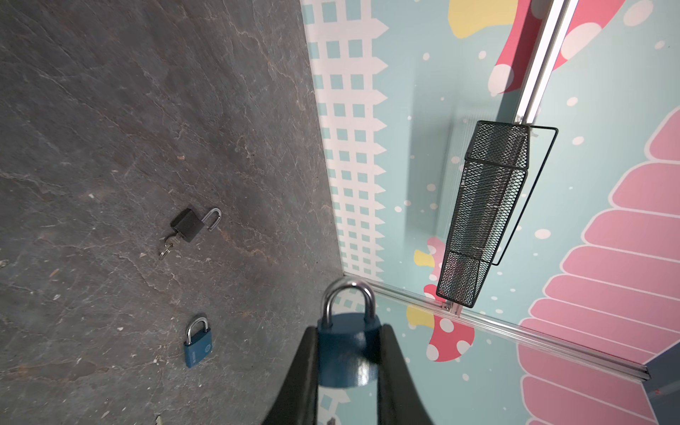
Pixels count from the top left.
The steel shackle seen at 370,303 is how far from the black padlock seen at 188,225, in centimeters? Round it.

30cm.

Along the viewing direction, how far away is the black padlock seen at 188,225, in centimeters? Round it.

30cm.

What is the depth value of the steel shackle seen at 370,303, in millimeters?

90mm.

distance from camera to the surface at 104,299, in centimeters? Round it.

24cm.

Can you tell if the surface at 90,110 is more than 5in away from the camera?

Yes.

